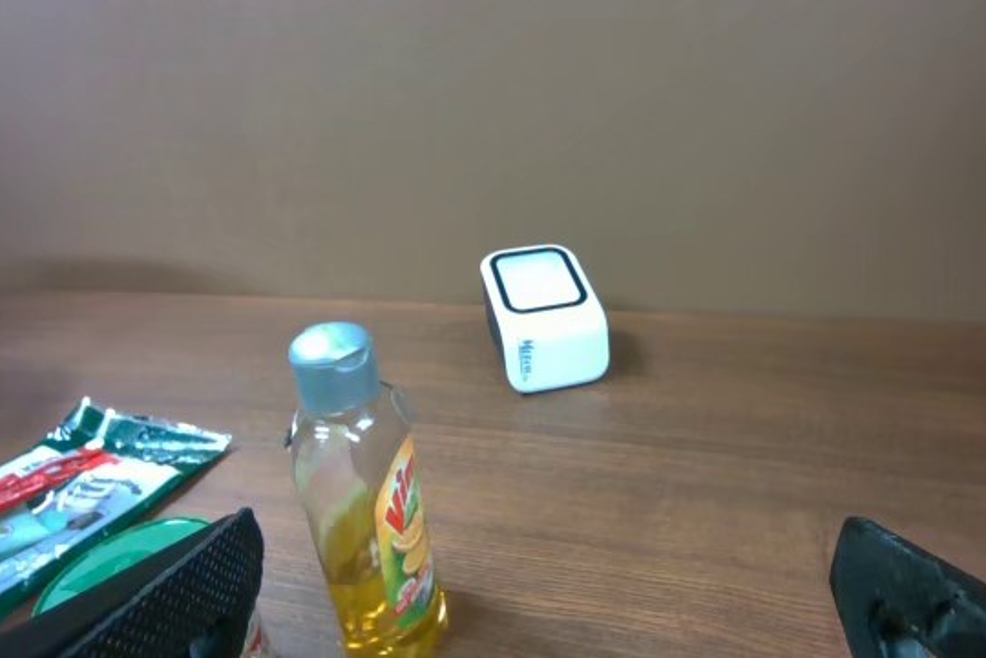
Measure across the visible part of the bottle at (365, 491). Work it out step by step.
True size ≈ 4.4 cm
Opposite edges: (304, 503), (417, 482)
Size in the image = √((417 - 304)² + (503 - 482)²) = 115 px
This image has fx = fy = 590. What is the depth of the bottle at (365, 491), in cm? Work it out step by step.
Depth = focal length × true size / size in the image = 590 × 4.4 / 115 = 22.6 cm
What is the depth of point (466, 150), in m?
0.591
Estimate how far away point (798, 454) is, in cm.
40.5
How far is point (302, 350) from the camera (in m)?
0.218
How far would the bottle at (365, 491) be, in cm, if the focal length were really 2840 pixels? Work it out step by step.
Depth = focal length × true size / size in the image = 2840 × 4.4 / 115 = 108.7 cm
